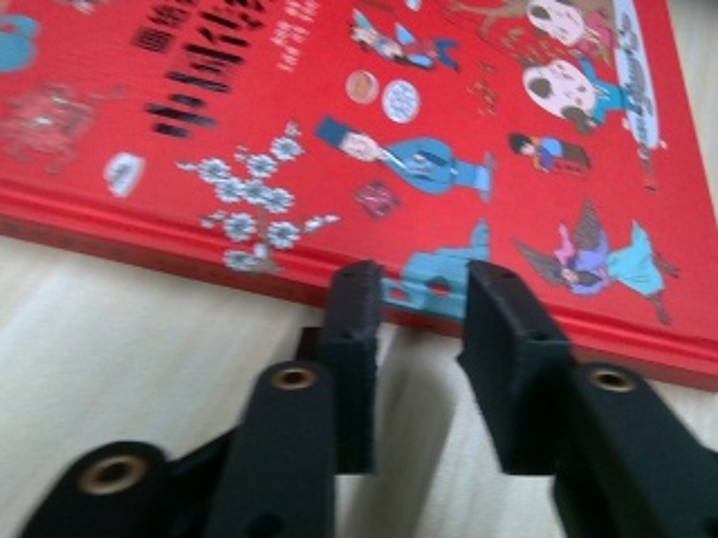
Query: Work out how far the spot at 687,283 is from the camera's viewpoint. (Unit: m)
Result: 0.122 m
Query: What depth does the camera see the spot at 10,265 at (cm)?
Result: 11.6 cm
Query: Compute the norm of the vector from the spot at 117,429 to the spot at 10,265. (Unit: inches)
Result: 1.9 in
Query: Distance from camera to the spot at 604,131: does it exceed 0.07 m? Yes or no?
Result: Yes
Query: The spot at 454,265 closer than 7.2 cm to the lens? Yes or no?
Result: No
